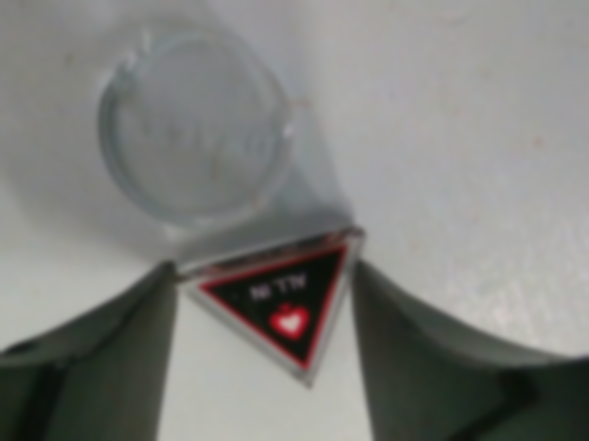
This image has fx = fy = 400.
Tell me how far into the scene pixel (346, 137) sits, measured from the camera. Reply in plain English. Estimated at 0.139m.
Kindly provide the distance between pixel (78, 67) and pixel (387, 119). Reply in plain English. Roughly 0.103m in a straight line.
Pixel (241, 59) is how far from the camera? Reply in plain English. I'd say 0.125m.
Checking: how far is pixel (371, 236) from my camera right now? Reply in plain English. That's 0.152m.
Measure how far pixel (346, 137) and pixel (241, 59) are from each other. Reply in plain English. My estimate is 0.043m.
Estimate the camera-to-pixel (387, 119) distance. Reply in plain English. It's roughly 0.138m from the lens.
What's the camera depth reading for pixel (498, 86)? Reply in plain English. About 0.136m from the camera.
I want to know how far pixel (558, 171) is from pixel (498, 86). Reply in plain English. Somewhere around 0.040m.
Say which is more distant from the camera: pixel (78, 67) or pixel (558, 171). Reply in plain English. It's pixel (558, 171).
